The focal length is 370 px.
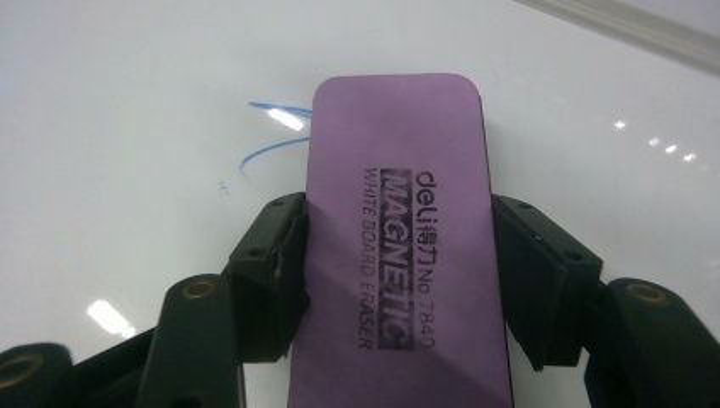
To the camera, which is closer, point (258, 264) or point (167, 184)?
point (258, 264)

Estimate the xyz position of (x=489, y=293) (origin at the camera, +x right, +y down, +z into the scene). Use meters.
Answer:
(0.028, 0.019, 0.080)

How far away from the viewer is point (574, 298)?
65 millimetres

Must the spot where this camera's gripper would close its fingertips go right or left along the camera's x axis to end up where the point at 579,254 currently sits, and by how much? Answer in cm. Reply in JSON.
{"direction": "right", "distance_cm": 3.1}

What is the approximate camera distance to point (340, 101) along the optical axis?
95mm

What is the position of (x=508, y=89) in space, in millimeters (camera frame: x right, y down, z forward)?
(58, -44, 142)

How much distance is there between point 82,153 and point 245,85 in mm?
69

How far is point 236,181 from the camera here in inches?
5.35

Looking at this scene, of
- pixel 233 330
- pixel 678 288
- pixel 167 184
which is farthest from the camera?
pixel 167 184

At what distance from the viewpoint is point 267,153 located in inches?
5.47

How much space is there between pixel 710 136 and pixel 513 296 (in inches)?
4.51

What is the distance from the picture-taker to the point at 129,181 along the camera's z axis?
0.139 metres

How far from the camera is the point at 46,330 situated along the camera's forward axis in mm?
122

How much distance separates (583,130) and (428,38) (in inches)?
2.76

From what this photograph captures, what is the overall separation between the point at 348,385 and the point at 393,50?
12.7 cm

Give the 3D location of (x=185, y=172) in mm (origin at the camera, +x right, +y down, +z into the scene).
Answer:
(-65, -12, 139)

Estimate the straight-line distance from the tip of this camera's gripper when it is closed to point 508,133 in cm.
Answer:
6.1

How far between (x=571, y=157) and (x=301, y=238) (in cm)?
10.4

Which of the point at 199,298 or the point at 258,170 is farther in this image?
the point at 258,170

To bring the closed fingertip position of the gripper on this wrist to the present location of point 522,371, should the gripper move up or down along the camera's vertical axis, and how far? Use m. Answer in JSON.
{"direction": "down", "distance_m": 0.044}

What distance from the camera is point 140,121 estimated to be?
148 millimetres

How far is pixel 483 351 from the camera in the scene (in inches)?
3.03

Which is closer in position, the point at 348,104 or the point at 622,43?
the point at 348,104

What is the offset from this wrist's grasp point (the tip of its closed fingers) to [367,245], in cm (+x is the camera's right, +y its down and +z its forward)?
(-0.7, 0.3, -2.8)

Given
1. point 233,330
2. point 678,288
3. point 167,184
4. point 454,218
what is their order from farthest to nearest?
1. point 167,184
2. point 678,288
3. point 454,218
4. point 233,330

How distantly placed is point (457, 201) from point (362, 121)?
3.1cm

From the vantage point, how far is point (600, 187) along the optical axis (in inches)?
4.99
